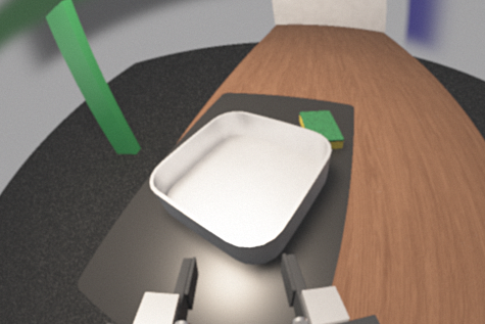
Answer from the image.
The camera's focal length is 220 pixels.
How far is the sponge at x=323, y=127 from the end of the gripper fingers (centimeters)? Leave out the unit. 40.0
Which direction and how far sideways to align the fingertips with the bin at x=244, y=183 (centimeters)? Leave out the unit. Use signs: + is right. 1.5
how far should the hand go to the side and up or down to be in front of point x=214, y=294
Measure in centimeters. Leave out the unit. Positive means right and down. -3.0, 15.7
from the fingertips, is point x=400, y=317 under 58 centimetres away yes
